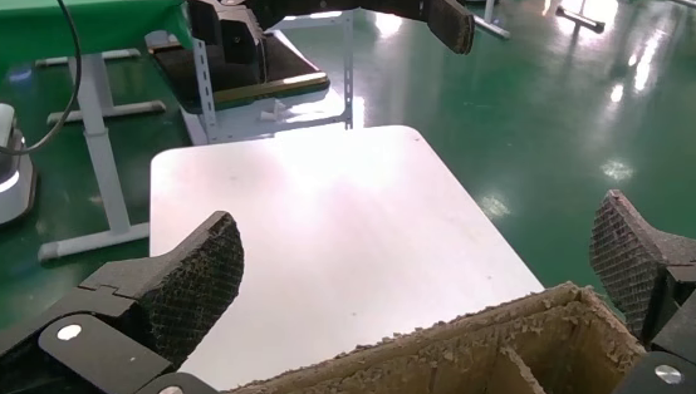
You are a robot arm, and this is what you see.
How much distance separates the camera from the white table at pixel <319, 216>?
92 cm
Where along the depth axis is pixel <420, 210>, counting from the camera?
93 cm
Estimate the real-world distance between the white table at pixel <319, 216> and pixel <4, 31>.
93 cm
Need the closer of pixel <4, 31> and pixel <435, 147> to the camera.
Pixel <4, 31>
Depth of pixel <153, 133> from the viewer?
239 cm
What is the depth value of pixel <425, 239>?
87 cm
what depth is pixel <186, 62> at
198 cm
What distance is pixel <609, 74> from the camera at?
311 cm
